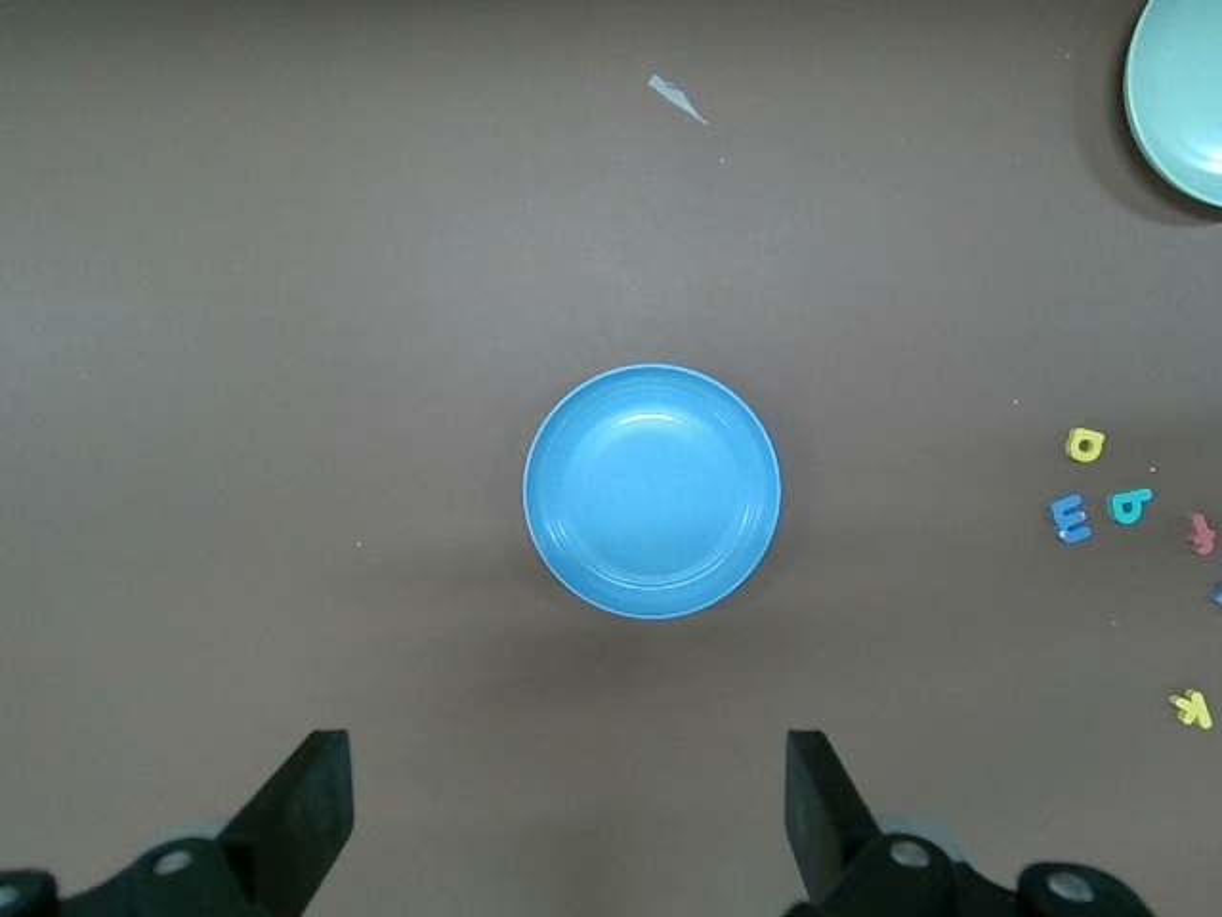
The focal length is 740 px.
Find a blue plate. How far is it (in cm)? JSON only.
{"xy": [652, 482], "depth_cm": 58.2}
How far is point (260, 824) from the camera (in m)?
0.12
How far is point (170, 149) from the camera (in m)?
0.57
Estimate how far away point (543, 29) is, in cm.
55.7
